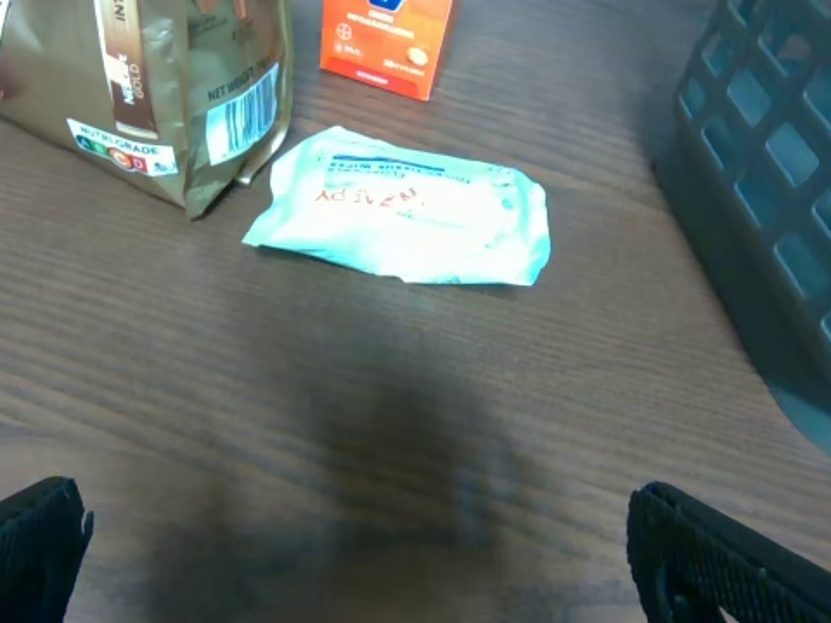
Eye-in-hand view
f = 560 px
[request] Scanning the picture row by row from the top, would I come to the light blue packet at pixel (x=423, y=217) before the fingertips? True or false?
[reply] true
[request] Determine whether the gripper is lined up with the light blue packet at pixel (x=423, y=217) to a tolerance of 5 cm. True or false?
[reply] true
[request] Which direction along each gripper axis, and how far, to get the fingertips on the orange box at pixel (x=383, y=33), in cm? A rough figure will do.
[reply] right 1 cm; up 7 cm; forward 27 cm
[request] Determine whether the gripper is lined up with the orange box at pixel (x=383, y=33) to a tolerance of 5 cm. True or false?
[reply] false
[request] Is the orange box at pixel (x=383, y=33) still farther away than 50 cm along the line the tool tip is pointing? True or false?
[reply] false
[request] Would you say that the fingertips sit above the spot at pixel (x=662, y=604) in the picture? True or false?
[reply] true
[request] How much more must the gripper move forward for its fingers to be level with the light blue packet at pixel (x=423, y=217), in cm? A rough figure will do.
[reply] around 16 cm
